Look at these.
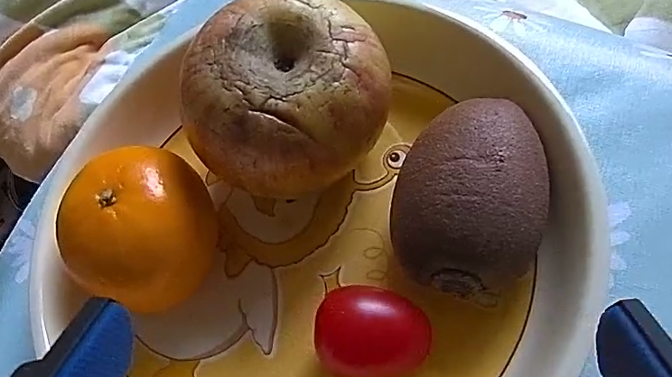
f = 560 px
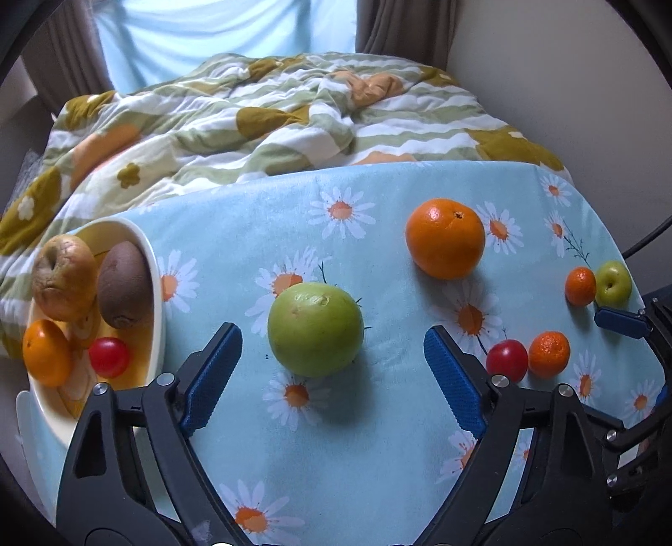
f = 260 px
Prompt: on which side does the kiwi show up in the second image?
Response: Left.

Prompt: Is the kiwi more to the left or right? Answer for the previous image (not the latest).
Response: Right.

